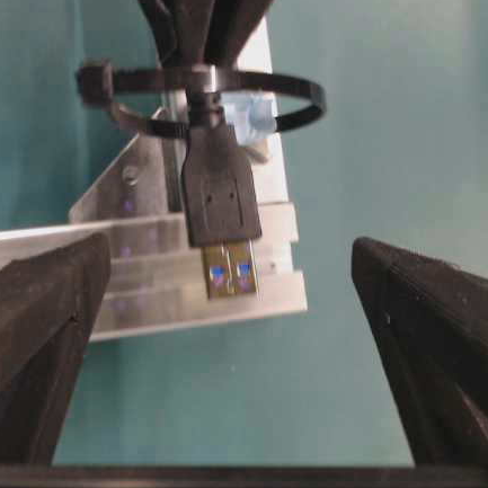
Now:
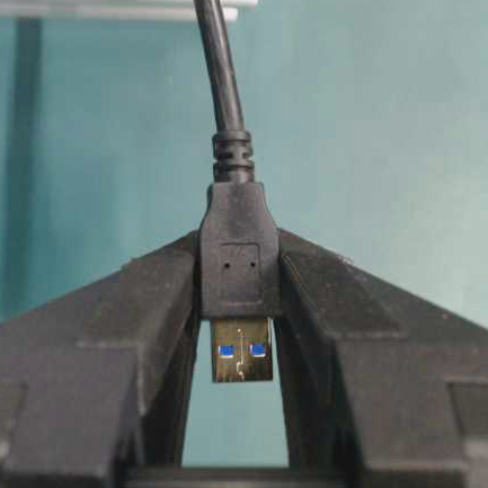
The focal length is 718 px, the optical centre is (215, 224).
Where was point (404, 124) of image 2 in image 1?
hidden
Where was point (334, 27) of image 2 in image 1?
hidden
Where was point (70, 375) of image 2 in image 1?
on the gripper
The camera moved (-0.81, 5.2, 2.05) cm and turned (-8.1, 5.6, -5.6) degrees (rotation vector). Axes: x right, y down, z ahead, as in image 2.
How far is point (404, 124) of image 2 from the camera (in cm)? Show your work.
In image 1: hidden, so can't triangulate
Estimated depth ≈ 22.3 cm
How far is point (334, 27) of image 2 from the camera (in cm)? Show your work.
In image 1: hidden, so can't triangulate
Estimated depth ≈ 21.7 cm
